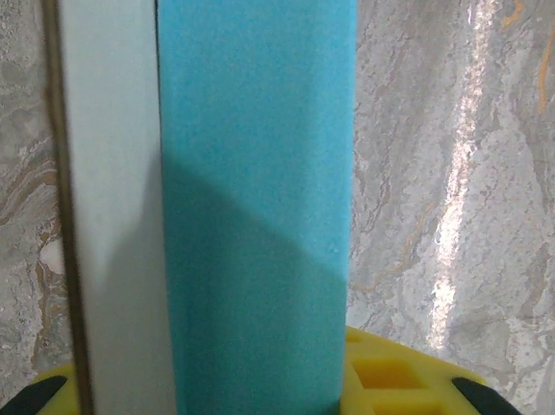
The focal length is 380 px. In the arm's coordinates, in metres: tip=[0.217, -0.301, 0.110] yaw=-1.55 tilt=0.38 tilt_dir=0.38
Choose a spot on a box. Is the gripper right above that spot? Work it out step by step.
Box: at (257, 208)
Going straight down, the gripper lands at: (284, 251)
Offset right in the image ≈ 0.005 m (measured in the arm's xy plane; from this camera angle, the point appears left of the landing spot)
Offset up in the image ≈ 0.037 m
Image right, in the arm's axes = (cos(yaw), sin(yaw)) = (cos(-1.55), sin(-1.55)) = (0.021, -1.000)
Image up, in the arm's axes = (-sin(yaw), cos(yaw)) = (1.000, 0.021)
Move = offset right × image right + offset up × image up = 0.005 × (0.021, -1.000) + 0.037 × (1.000, 0.021) = (0.037, -0.004) m
New position = tip + move = (0.217, -0.301) + (0.037, -0.004) = (0.254, -0.305) m
Distance to move = √(0.037² + (-0.004)²) = 0.037 m
Lined up (within 0.02 m)? 0.037 ≥ 0.02, so no
